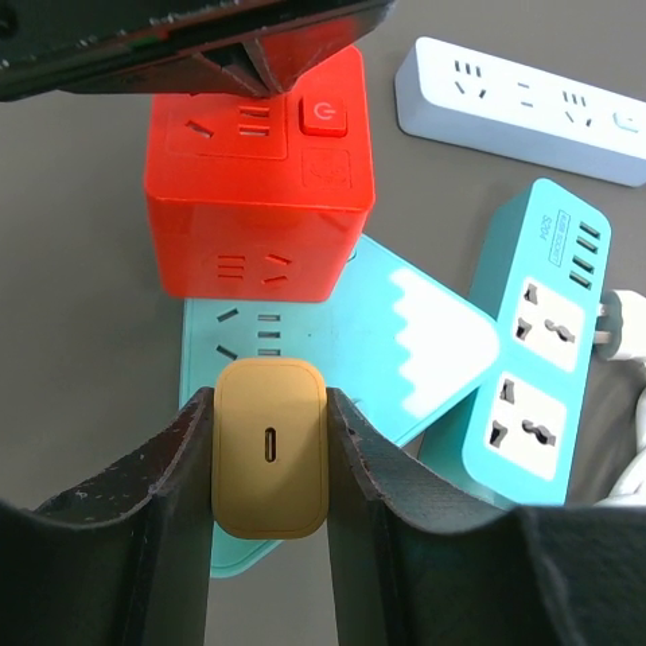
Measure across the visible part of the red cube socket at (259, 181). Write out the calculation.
Physical span ≈ 5.9 cm
Edge pixels: (146, 194), (372, 170)
Span in the image = √((372 - 146)² + (194 - 170)²) = 227 px
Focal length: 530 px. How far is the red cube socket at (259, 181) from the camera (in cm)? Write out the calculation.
Distance = focal length · physical span / span in the image = 530 · 5.9 / 227 = 13.8 cm
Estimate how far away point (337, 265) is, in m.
0.161
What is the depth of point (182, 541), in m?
0.088
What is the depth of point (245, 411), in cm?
12.1
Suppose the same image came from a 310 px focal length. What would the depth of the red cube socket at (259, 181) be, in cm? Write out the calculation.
Distance = focal length · physical span / span in the image = 310 · 5.9 / 227 = 8.1 cm
